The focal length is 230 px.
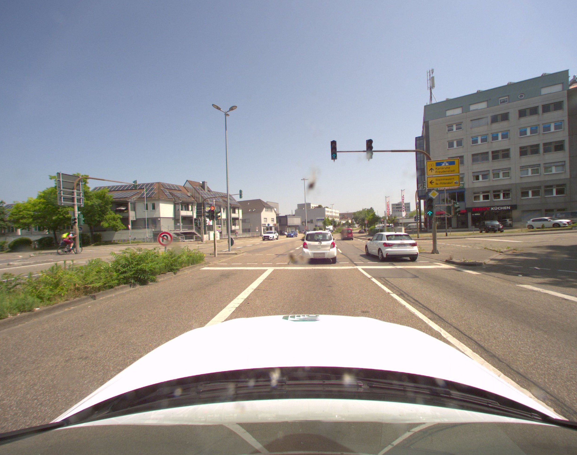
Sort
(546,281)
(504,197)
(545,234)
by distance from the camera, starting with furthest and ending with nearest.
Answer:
(504,197) → (545,234) → (546,281)

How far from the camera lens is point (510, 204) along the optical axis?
114ft

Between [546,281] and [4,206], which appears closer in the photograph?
[546,281]

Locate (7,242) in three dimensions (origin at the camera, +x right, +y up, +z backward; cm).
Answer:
(-5290, -277, -4503)

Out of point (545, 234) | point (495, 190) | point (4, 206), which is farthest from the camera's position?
point (4, 206)

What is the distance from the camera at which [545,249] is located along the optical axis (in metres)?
13.1

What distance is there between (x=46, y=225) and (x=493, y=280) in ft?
178

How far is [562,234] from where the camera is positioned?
22.4 metres

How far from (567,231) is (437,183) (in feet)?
84.2

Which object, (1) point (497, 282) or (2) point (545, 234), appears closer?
(1) point (497, 282)

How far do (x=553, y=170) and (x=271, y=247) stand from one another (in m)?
44.2

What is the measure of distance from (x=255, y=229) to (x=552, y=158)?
65.9 metres

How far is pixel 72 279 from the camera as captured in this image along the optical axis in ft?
18.5

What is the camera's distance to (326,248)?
10.0m

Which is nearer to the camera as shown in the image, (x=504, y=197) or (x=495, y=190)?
(x=495, y=190)

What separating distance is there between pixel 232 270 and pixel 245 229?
67.4 metres

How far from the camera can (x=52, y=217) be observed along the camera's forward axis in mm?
36428

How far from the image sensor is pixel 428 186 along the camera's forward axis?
13176mm

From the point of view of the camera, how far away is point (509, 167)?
3485cm

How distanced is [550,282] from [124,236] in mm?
51200

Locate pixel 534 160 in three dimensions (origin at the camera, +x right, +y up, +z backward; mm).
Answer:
(37889, 10246, -33378)

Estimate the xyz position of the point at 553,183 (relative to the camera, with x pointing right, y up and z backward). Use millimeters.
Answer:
(39717, 6516, -32365)

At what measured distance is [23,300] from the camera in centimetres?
454
